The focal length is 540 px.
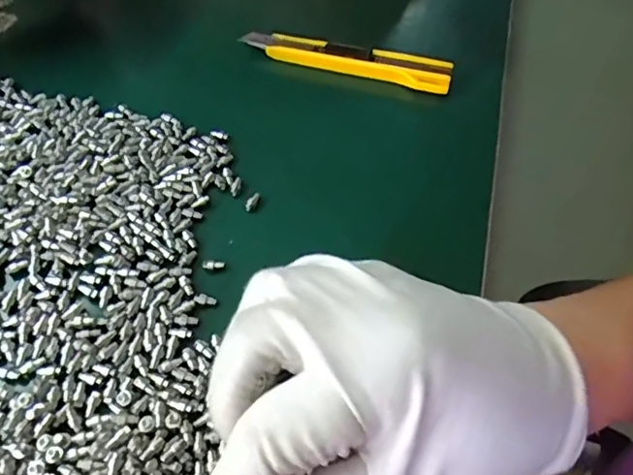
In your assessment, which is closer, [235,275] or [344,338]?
[344,338]

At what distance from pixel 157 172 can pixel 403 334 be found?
0.178 metres

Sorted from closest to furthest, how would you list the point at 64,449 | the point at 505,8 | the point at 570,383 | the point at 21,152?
the point at 570,383, the point at 64,449, the point at 21,152, the point at 505,8

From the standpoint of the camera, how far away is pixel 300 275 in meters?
0.175

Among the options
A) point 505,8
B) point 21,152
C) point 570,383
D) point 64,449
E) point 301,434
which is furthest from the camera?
point 505,8

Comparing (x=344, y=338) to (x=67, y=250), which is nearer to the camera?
(x=344, y=338)

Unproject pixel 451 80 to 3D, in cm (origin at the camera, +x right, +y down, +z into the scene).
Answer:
(7.9, -9.1, 31.8)

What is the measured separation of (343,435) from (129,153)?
20.0 cm

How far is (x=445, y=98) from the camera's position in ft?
1.051

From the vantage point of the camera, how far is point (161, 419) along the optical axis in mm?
205

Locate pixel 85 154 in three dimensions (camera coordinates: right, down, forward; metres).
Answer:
(-0.120, -0.043, 0.285)

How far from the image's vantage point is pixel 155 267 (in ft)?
0.817

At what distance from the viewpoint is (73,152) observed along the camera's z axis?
285mm

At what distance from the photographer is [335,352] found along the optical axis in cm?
15.0

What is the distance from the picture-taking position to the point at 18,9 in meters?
0.312

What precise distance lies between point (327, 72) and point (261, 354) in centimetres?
22.7

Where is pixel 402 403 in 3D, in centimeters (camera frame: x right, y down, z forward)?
(2.3, 4.5, 14.8)

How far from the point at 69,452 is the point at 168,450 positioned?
0.037 metres

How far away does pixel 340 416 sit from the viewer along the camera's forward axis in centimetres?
14.4

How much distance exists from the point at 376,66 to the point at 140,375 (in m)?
0.216

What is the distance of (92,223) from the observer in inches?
10.26

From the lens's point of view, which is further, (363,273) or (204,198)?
(204,198)

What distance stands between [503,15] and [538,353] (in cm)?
28.4
